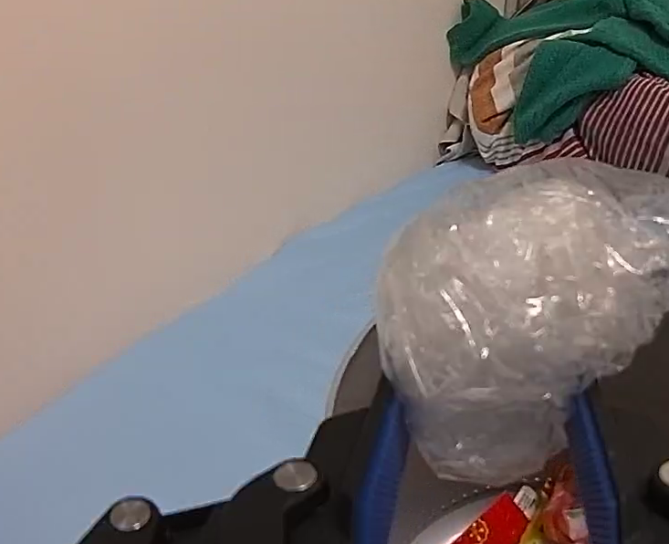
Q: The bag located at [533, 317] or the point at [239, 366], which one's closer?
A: bag located at [533, 317]
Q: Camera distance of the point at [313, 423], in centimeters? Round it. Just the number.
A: 58
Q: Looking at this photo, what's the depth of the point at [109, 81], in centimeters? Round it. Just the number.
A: 63
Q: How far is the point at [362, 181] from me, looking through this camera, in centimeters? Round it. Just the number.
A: 98
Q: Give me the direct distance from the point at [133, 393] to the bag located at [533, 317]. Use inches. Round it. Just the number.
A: 26
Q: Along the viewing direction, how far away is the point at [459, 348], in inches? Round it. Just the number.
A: 3
